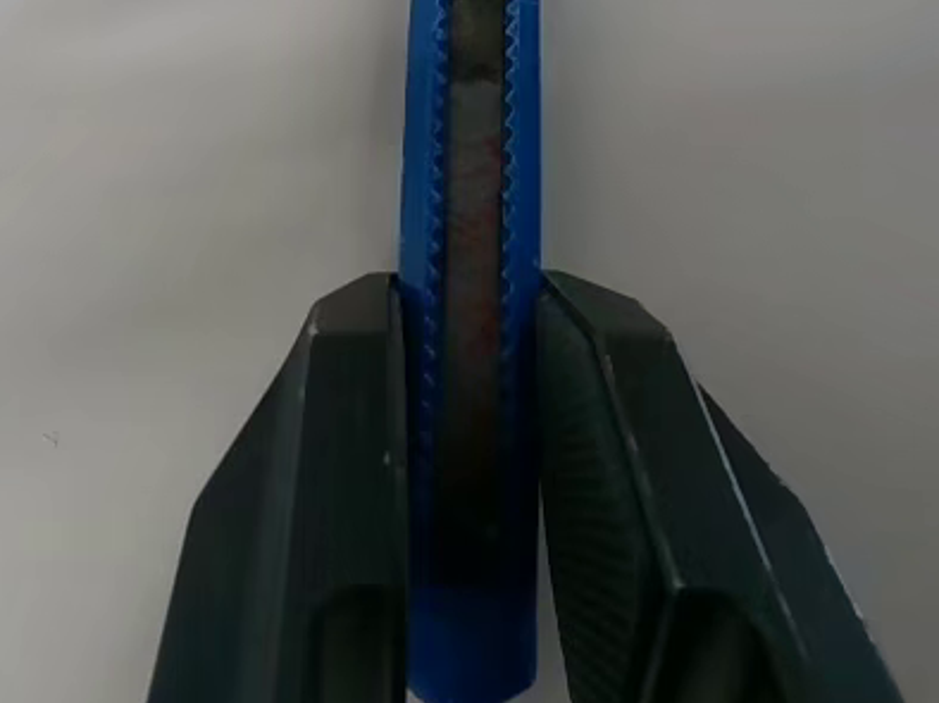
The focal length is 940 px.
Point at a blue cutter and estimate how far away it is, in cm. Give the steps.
Location: (470, 146)
Endpoints: (402, 195), (540, 197)
Apparent span = sqrt((540 - 402)^2 + (197 - 195)^2) = 138 px
Actual span ≈ 1.4 cm
Distance = focal length * actual span / apparent span = 940 * 1.4 / 138 = 9.5 cm
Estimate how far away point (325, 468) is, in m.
0.064
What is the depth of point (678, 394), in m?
0.070
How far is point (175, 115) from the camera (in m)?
0.116
